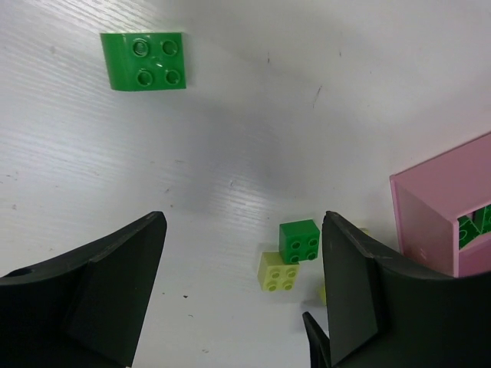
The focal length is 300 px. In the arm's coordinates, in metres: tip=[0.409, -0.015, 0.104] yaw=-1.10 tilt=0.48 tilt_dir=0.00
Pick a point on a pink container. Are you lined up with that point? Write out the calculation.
Pink container: pixel (447, 187)
Spot straight below the gripper: (210, 156)
Error right in the image ~ 0.184 m
Error up in the image ~ -0.025 m
Image right, in the arm's axes = (cos(yaw), sin(yaw)) = (cos(-1.10), sin(-1.10)) = (0.454, -0.891)
Image up, in the arm's axes = (-sin(yaw), cos(yaw)) = (0.891, 0.454)
Move = error right * image right + error up * image up = 0.184 * (0.454, -0.891) + (-0.025) * (0.891, 0.454) = (0.061, -0.175) m
Target = tip + move = (0.409, -0.015) + (0.061, -0.175) = (0.470, -0.190) m
Length of the move = sqrt(0.061**2 + (-0.175)**2) = 0.185 m
Lined up (within 0.02 m)? 0.185 >= 0.02, so no
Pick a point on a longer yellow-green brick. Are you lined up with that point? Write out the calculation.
Longer yellow-green brick: pixel (277, 275)
Spot straight below the gripper: (210, 156)
Error right in the image ~ 0.053 m
Error up in the image ~ -0.114 m
Image right, in the arm's axes = (cos(yaw), sin(yaw)) = (cos(-1.10), sin(-1.10)) = (0.454, -0.891)
Image up, in the arm's axes = (-sin(yaw), cos(yaw)) = (0.891, 0.454)
Move = error right * image right + error up * image up = 0.053 * (0.454, -0.891) + (-0.114) * (0.891, 0.454) = (-0.078, -0.099) m
Target = tip + move = (0.409, -0.015) + (-0.078, -0.099) = (0.331, -0.114) m
Length of the move = sqrt((-0.078)**2 + (-0.099)**2) = 0.126 m
Lined up (within 0.02 m)? 0.126 >= 0.02, so no
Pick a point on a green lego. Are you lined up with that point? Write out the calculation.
Green lego: pixel (143, 61)
Spot straight below the gripper: (210, 156)
Error right in the image ~ -0.038 m
Error up in the image ~ 0.070 m
Image right, in the arm's axes = (cos(yaw), sin(yaw)) = (cos(-1.10), sin(-1.10)) = (0.454, -0.891)
Image up, in the arm's axes = (-sin(yaw), cos(yaw)) = (0.891, 0.454)
Move = error right * image right + error up * image up = -0.038 * (0.454, -0.891) + 0.070 * (0.891, 0.454) = (0.045, 0.066) m
Target = tip + move = (0.409, -0.015) + (0.045, 0.066) = (0.454, 0.051) m
Length of the move = sqrt(0.045**2 + 0.066**2) = 0.080 m
Lined up (within 0.02 m)? 0.080 >= 0.02, so no
